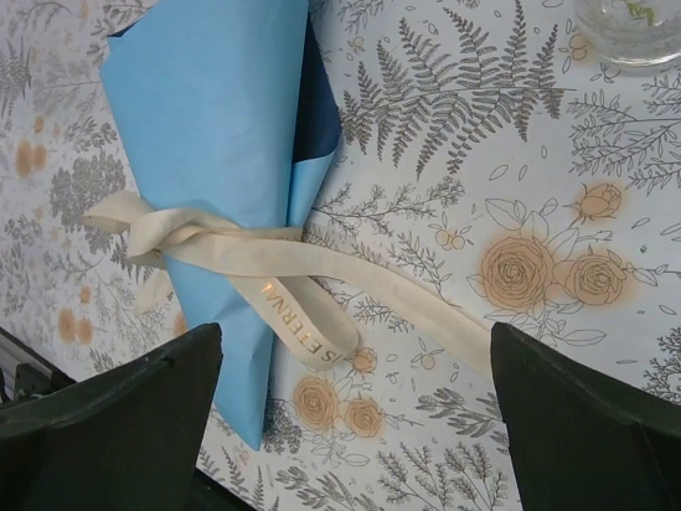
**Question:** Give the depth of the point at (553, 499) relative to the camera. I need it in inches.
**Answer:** Close to 3.8 in.

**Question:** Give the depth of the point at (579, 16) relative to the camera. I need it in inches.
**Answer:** Close to 9.7 in.

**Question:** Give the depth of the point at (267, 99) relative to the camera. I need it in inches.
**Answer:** Close to 12.0 in.

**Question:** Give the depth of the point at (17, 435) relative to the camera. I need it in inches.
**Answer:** Close to 2.5 in.

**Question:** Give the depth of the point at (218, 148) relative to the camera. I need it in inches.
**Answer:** Close to 12.2 in.

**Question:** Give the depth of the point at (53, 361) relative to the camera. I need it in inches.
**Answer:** Close to 22.6 in.

